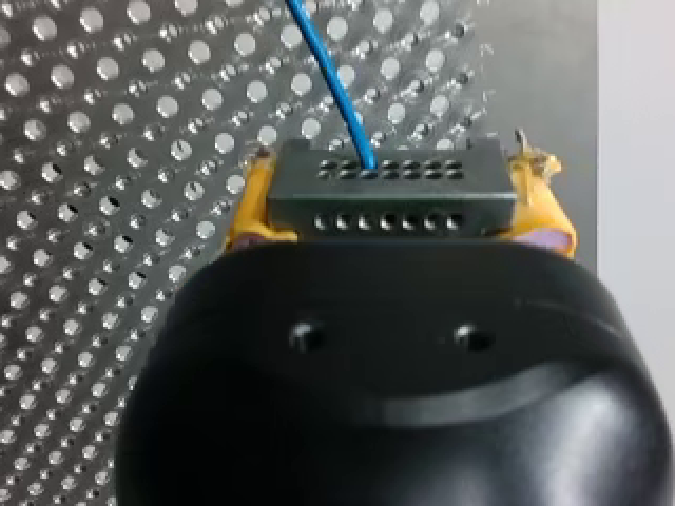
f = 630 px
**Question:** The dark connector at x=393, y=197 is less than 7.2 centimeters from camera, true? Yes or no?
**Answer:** No.

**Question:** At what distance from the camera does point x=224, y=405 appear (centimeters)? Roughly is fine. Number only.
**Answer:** 7

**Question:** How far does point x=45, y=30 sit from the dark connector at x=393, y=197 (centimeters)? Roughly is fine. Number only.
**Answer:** 22

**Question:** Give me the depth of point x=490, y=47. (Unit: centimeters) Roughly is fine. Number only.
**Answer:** 28

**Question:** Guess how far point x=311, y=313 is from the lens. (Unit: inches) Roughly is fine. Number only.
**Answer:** 3

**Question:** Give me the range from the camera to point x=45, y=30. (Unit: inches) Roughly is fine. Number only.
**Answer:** 11

